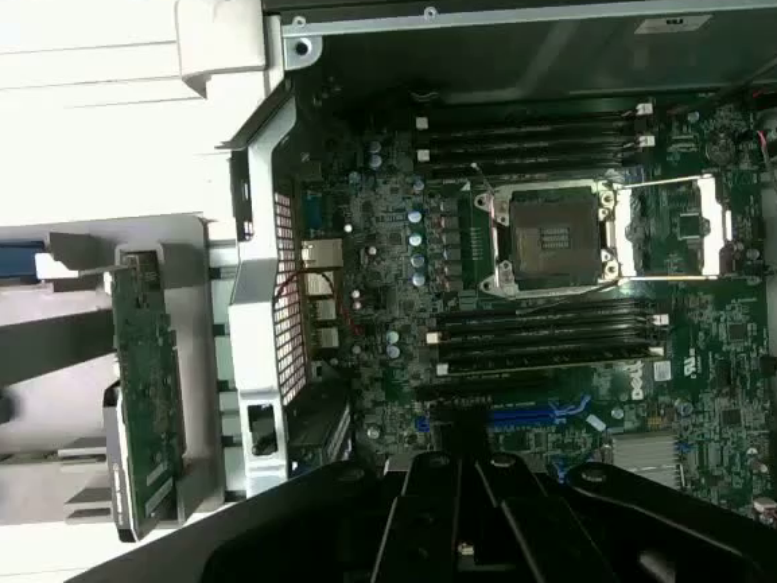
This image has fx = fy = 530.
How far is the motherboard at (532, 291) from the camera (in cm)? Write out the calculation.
True span: about 23.8 cm
Edge pixels: (527, 104), (537, 460)
Apparent span = sqrt((537 - 527)^2 + (460 - 104)^2) = 356 px
Depth = focal length * true span / apparent span = 530 * 23.8 / 356 = 35.4 cm
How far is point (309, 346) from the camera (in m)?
0.323
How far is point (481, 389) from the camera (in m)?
0.352
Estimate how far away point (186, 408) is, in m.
0.366
